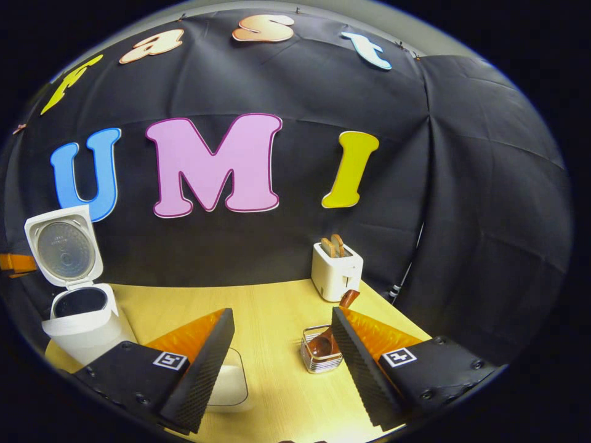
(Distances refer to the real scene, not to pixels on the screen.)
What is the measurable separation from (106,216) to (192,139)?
14.82 inches

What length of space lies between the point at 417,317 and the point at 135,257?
1.143 meters

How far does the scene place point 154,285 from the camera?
567 millimetres

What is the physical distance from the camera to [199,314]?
494 mm

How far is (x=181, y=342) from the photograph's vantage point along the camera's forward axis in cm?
7.8

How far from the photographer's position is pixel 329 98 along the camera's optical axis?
0.479m

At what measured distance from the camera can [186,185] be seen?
450 mm

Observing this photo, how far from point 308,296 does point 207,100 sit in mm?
747

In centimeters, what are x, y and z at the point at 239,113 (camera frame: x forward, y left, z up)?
(42.0, 13.5, 31.7)

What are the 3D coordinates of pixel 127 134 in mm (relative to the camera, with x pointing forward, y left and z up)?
(323, 426, 269)

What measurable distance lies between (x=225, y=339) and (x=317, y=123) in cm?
58.8

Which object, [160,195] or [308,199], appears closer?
[160,195]

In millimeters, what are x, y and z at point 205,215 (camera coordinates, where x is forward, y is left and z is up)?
(511, 251, 22)

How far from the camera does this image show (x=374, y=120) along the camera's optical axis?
55.3 centimetres

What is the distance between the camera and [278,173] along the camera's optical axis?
21.00 inches

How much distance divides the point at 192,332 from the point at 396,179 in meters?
0.773

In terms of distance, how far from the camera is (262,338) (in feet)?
1.401

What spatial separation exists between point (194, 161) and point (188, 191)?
0.306 ft

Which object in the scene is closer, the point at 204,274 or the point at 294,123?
the point at 294,123

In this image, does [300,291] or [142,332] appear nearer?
[142,332]

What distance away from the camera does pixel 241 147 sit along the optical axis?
0.460 metres
